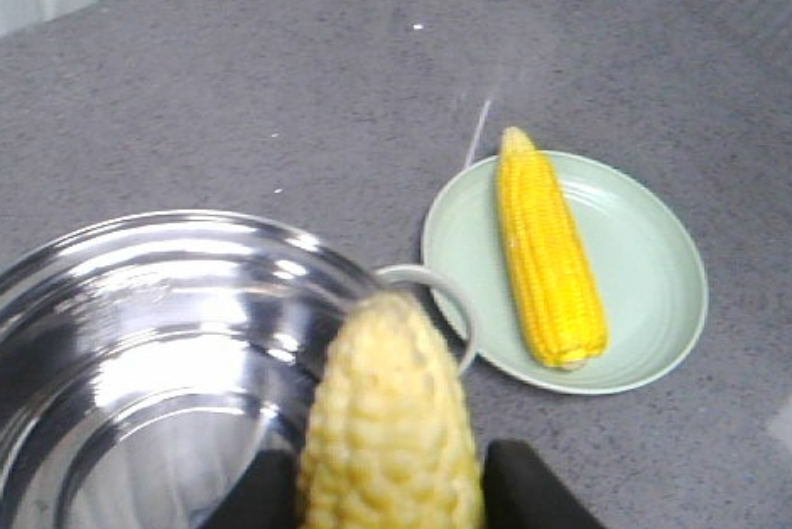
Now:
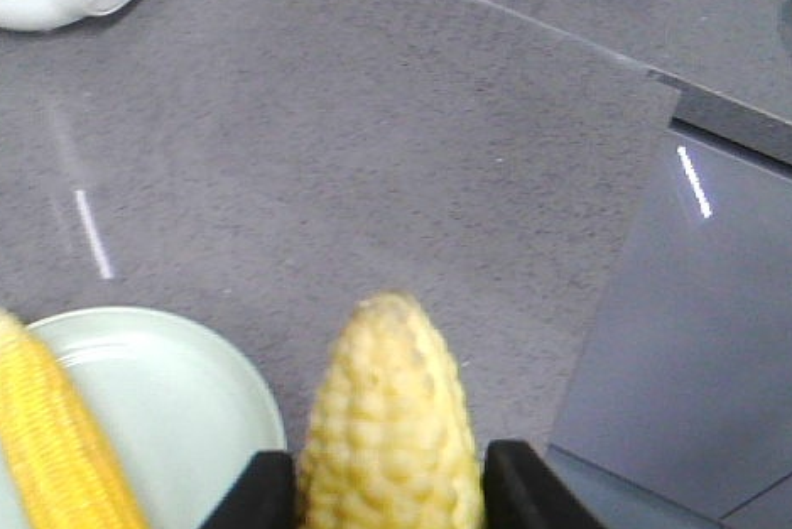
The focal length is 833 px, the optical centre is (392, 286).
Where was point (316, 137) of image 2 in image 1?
[754, 97]
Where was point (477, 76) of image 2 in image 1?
out of view
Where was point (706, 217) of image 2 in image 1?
out of view
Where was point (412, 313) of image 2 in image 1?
moved
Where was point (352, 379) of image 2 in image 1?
moved
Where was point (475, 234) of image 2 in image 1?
out of view
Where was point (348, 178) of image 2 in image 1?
[776, 135]
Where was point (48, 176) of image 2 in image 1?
[540, 61]
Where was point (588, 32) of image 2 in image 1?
out of view
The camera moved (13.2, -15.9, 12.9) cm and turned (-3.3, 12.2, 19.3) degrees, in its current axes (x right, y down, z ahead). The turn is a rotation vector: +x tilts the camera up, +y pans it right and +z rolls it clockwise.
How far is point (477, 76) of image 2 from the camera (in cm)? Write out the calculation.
In image 1: out of view, so can't triangulate
Depth by eye ≈ 68.2 cm
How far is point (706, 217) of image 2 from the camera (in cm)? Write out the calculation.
In image 1: out of view, so can't triangulate
Depth by eye ≈ 83.5 cm
